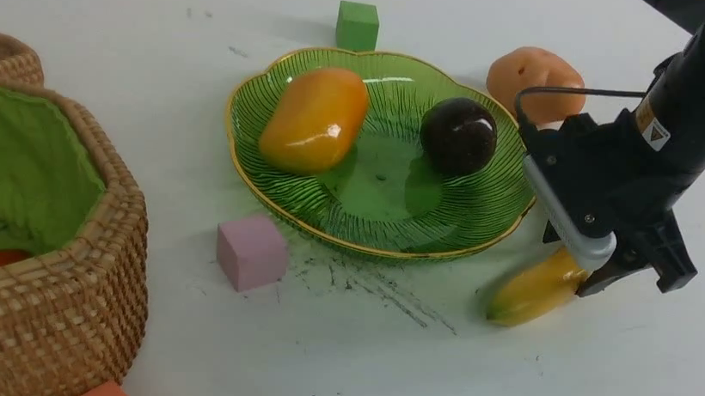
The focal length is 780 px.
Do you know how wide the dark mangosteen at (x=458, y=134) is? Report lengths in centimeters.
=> 6.1 centimeters
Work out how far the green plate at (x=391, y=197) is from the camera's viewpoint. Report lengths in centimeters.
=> 61.1 centimeters
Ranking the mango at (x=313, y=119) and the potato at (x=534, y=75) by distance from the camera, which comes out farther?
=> The potato
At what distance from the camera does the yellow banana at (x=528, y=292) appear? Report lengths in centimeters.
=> 54.2 centimeters
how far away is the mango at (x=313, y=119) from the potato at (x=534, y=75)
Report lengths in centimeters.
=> 22.3 centimeters
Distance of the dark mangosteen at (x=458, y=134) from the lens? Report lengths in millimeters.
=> 605 millimeters
